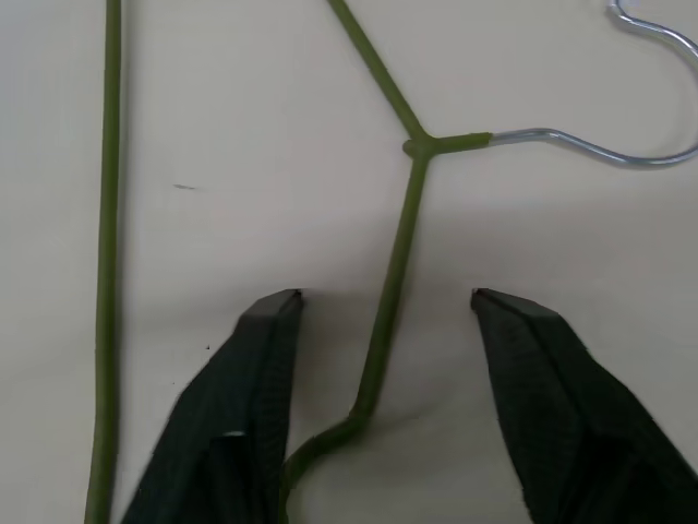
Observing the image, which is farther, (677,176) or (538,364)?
(677,176)

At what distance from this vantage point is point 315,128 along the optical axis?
0.366ft

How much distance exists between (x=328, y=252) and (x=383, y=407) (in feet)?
0.125

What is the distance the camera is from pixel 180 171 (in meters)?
0.110

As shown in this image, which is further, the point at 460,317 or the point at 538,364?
the point at 460,317

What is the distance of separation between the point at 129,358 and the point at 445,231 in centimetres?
8.0

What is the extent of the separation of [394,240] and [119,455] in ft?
0.252

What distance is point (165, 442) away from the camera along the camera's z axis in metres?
0.060

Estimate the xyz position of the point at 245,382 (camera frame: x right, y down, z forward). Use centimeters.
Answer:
(-1.5, 1.8, 6.5)

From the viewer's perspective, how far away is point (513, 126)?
11.3cm

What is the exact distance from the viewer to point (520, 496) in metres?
0.086

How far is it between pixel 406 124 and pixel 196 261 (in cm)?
6.3

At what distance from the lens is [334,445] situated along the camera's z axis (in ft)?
0.307

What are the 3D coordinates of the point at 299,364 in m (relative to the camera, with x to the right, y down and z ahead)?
(-0.010, 0.022, 0.095)

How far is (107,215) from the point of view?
0.105 meters

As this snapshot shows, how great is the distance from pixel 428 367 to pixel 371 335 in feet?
0.049

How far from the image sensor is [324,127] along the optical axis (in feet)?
0.366

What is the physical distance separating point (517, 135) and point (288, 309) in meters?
0.075

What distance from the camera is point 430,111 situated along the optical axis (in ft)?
0.373

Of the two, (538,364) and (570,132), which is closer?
(538,364)

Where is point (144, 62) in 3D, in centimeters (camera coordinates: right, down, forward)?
(-5.5, -5.6, 11.8)
